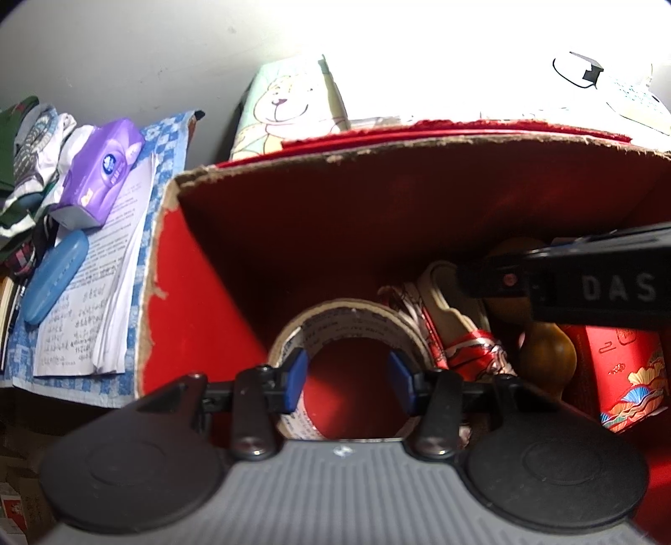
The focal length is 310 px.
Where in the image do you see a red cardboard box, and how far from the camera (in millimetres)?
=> (201, 302), 132 mm
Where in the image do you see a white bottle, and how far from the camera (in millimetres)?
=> No white bottle visible.
